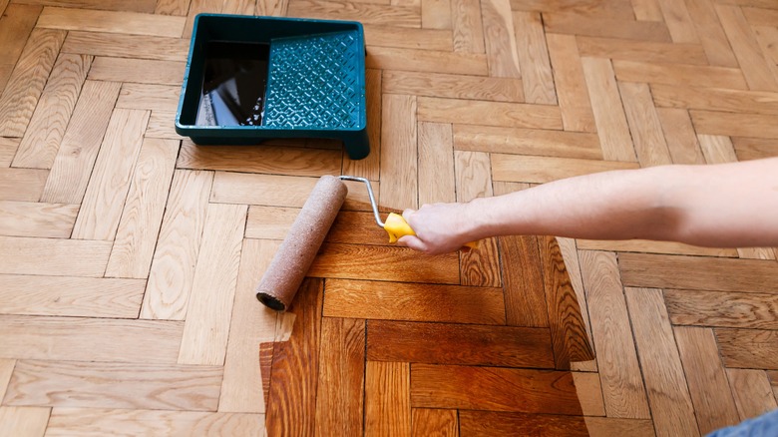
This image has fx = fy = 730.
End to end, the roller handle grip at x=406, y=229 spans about 13.4 cm.
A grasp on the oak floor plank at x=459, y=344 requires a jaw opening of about 5.8 cm.
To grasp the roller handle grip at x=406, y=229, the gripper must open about 3.3 cm.
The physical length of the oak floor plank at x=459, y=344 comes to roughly 26.8 cm.
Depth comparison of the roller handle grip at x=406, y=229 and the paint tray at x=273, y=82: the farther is the paint tray.
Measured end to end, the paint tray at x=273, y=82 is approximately 30.6 cm.
